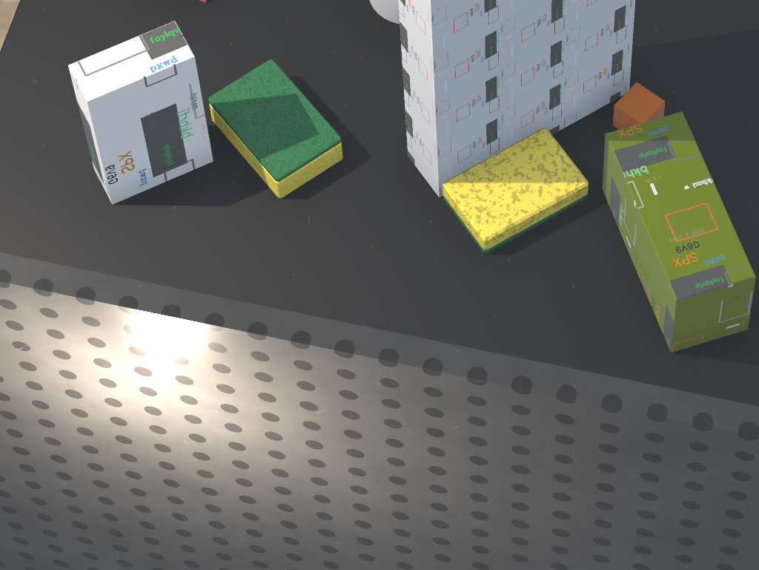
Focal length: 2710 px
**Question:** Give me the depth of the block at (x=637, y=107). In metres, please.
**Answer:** It's about 2.35 m away.

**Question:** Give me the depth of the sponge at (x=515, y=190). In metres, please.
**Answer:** It's about 2.32 m away.

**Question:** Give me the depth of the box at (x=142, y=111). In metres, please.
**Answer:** It's about 2.27 m away.

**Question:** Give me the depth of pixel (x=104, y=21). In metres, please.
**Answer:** It's about 2.46 m away.

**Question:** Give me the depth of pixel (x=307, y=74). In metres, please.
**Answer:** It's about 2.42 m away.

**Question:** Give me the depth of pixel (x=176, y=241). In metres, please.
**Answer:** It's about 2.34 m away.

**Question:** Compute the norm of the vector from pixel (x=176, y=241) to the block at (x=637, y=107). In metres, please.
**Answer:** They're about 0.42 m apart.

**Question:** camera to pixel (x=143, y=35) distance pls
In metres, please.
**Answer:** About 2.25 m from the camera.

